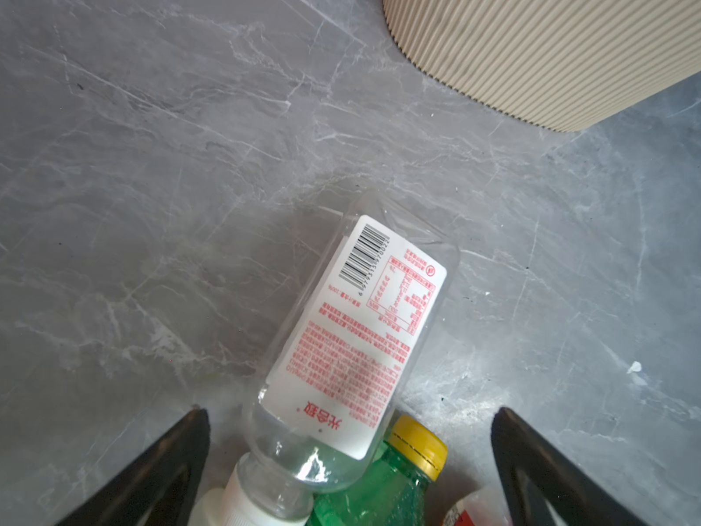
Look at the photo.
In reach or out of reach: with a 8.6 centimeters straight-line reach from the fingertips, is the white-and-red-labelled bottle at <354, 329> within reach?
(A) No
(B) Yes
(B)
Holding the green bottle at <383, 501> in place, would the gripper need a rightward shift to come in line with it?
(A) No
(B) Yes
(B)
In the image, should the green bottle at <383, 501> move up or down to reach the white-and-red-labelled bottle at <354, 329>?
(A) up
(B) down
(A)
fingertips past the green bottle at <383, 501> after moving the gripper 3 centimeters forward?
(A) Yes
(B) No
(A)
